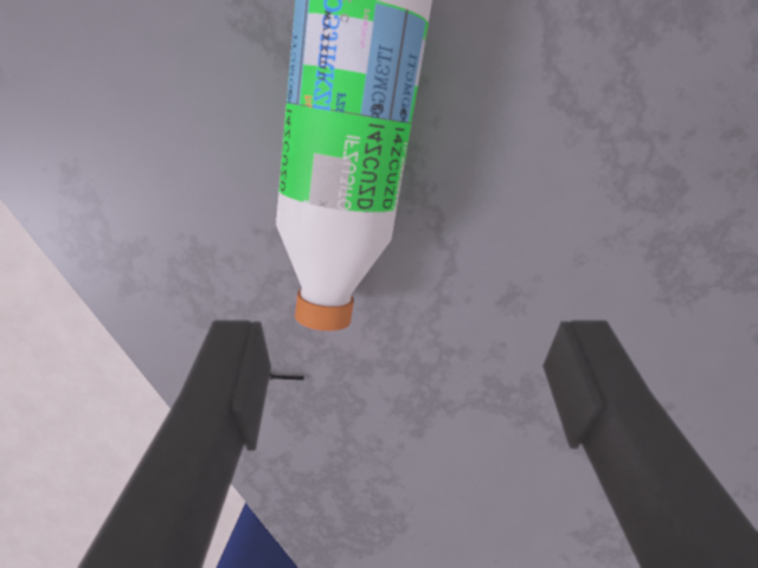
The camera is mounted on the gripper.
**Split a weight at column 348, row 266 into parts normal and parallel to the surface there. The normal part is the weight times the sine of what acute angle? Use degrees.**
50

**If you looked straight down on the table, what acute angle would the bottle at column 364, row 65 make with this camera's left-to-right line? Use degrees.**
81

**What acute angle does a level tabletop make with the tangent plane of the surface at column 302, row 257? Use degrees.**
38

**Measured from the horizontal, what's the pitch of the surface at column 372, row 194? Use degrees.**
38

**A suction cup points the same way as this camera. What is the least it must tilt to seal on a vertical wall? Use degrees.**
71

